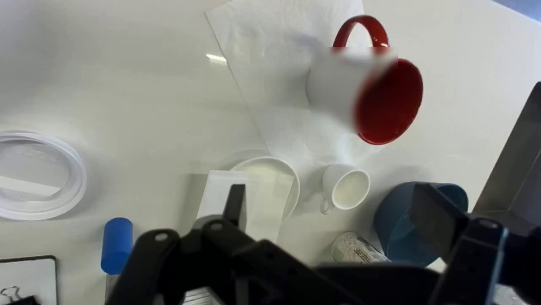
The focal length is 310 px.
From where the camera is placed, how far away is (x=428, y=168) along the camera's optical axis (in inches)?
21.50

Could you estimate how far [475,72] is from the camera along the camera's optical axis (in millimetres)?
496

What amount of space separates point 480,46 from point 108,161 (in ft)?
1.785

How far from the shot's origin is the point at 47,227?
0.332 metres

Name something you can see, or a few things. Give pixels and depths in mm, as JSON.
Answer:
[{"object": "saucer", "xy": [270, 163], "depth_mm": 405}, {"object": "serviette", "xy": [265, 208], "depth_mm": 417}]

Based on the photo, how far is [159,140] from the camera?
340mm

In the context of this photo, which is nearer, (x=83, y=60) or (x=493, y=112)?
(x=83, y=60)

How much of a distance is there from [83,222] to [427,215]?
349 millimetres

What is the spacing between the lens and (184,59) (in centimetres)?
31.8

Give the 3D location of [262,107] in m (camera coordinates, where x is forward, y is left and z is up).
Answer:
(0.371, 0.012, 0.056)

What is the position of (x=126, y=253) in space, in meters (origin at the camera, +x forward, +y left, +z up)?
(0.316, 0.148, -0.101)

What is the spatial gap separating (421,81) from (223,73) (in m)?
0.206

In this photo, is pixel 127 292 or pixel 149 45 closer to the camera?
pixel 127 292

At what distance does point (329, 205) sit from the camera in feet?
1.413

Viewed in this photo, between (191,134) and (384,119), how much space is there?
215mm

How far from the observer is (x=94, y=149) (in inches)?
12.54

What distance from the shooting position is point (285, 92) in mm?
377

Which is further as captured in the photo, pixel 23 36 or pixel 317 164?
pixel 317 164
